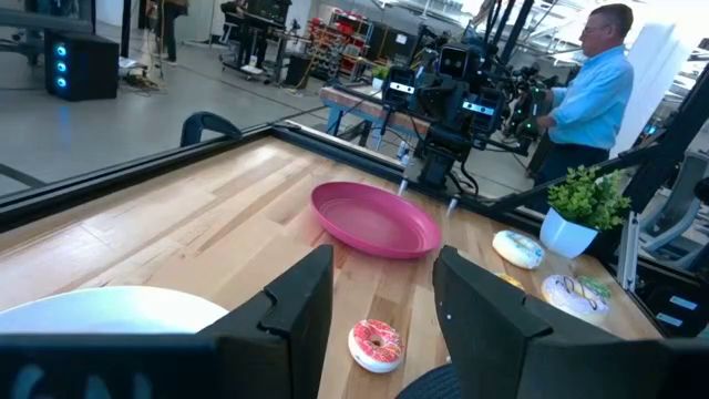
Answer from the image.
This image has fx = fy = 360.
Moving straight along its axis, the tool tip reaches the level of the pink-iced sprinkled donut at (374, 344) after 15.5 centimetres.
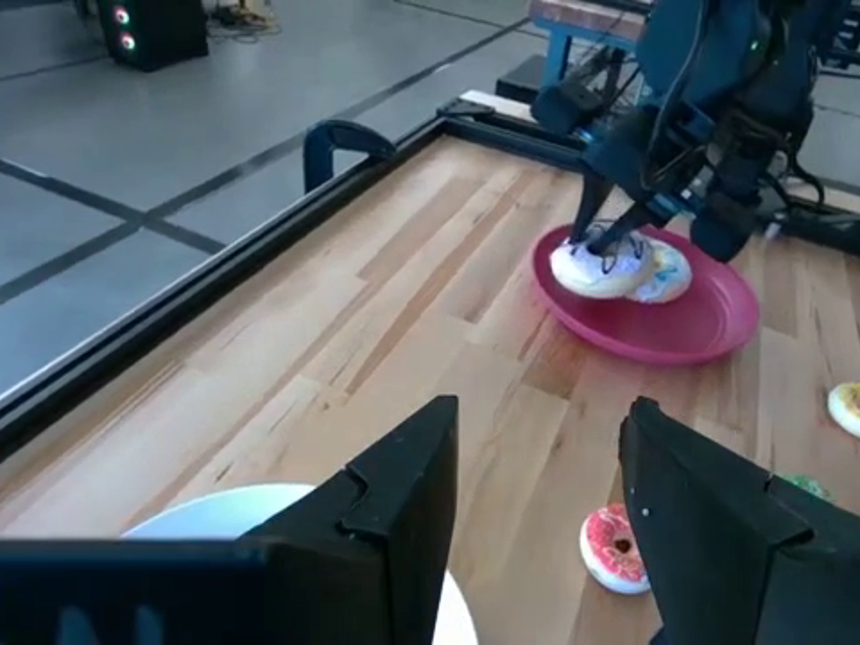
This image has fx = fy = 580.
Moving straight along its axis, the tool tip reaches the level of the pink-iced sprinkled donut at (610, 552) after 16.0 centimetres.
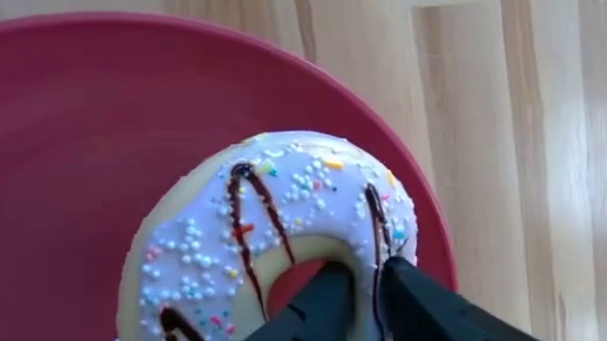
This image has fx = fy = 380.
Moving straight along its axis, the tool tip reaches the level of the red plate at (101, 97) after 2.1 centimetres.
